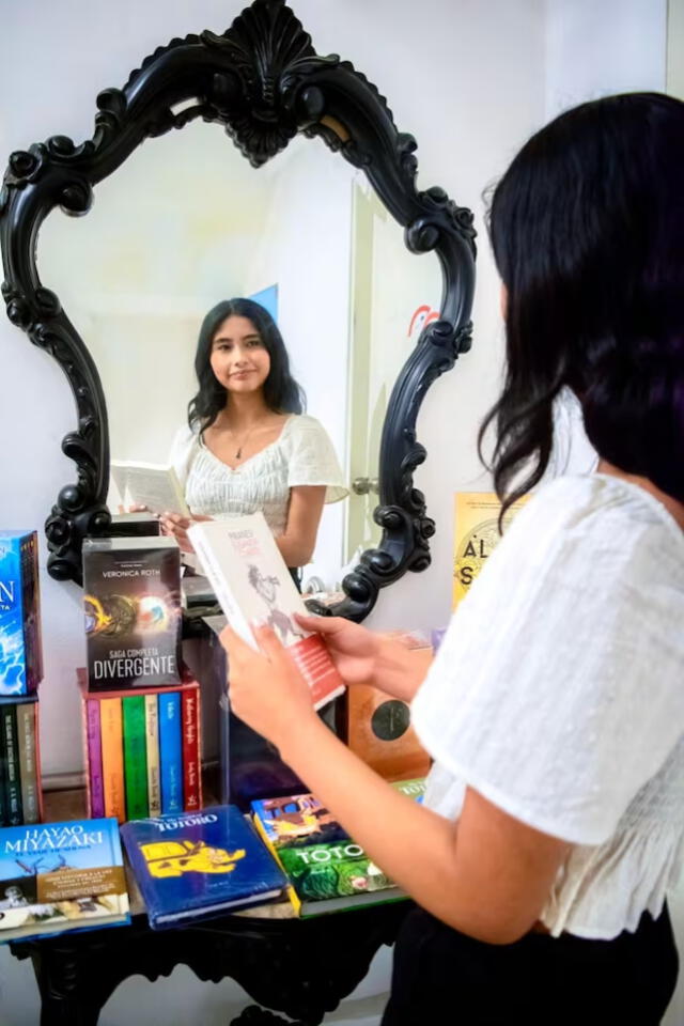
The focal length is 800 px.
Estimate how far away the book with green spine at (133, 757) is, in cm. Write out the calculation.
Endpoints: (132, 696), (137, 819)
Real span ~ 18.4 cm
Span in the image = sqrt((137 - 132)**2 + (819 - 696)**2) = 123 px
Depth = focal length * real span / span in the image = 800 * 18.4 / 123 = 119.7 cm
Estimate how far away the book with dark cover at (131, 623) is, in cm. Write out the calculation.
Endpoints: (129, 538), (137, 689)
Real span ~ 22.4 cm
Span in the image = sqrt((137 - 129)**2 + (689 - 538)**2) = 151 px
Depth = focal length * real span / span in the image = 800 * 22.4 / 151 = 118.7 cm
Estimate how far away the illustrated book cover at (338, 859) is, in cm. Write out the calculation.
Endpoints: (250, 814), (424, 791)
Real span ~ 23.8 cm
Span in the image = sqrt((424 - 250)**2 + (814 - 791)**2) = 176 px
Depth = focal length * real span / span in the image = 800 * 23.8 / 176 = 108.2 cm
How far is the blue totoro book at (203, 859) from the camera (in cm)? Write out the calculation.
Endpoints: (133, 879), (266, 845)
Real span ~ 18.1 cm
Span in the image = sqrt((266 - 133)**2 + (879 - 845)**2) = 137 px
Depth = focal length * real span / span in the image = 800 * 18.1 / 137 = 105.7 cm
